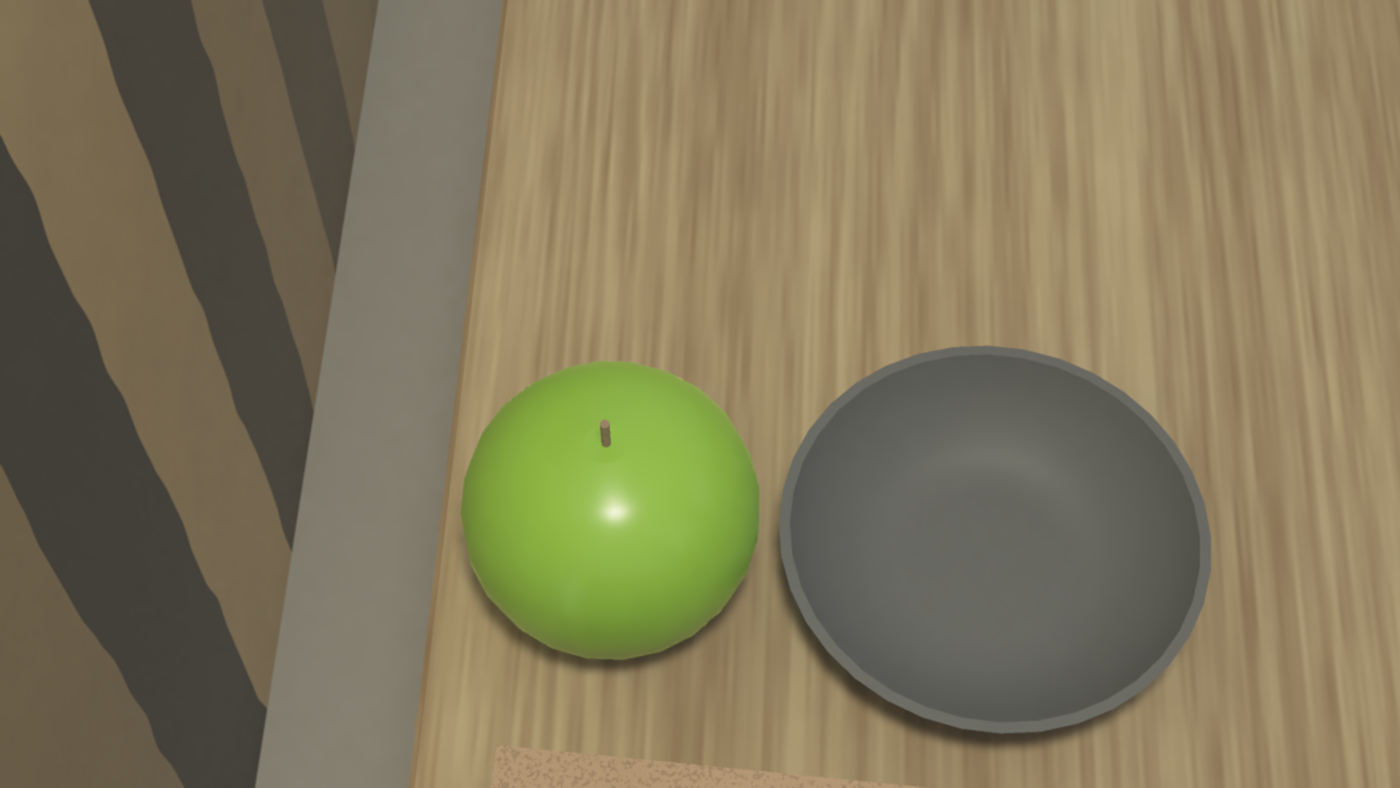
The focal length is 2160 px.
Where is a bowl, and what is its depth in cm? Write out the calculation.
Pixel: (995, 539)
Edge pixels: (780, 539), (1210, 539)
Span in pixels = 1210 - 780 = 430 px
Physical span ≈ 11.8 cm
Distance = focal length × physical span / span in pixels = 2160 × 11.8 / 430 = 59.3 cm
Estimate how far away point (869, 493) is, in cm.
62.2
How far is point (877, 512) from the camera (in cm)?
62.1
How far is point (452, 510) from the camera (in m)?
0.628
